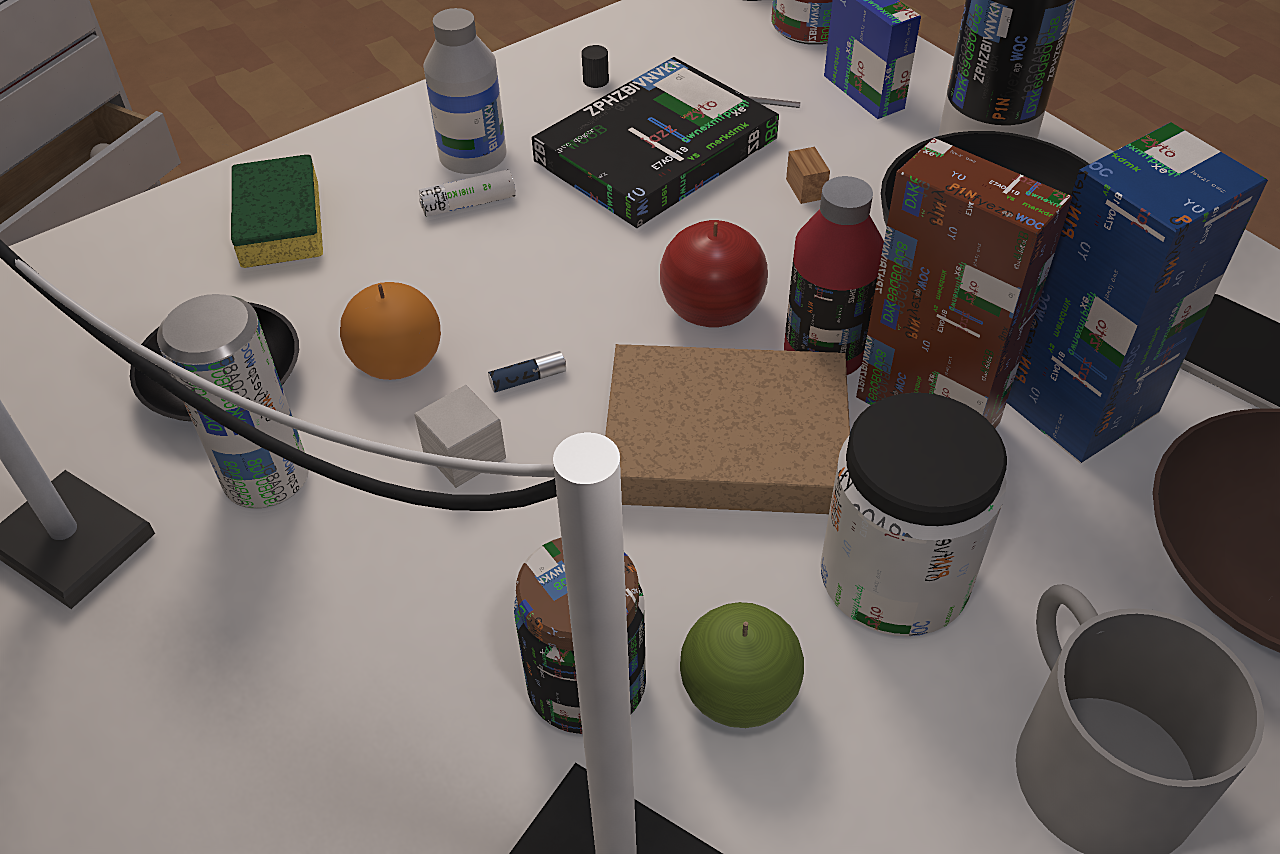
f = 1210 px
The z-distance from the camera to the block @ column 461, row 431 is 0.721 m.
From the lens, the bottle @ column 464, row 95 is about 0.892 m away.
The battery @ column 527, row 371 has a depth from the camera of 0.787 m.
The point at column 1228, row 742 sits 0.568 m from the camera.
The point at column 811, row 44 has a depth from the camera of 1.060 m.
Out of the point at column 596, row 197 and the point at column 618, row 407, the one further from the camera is the point at column 596, row 197.
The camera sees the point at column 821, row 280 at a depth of 0.735 m.
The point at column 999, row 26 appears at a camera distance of 0.855 m.
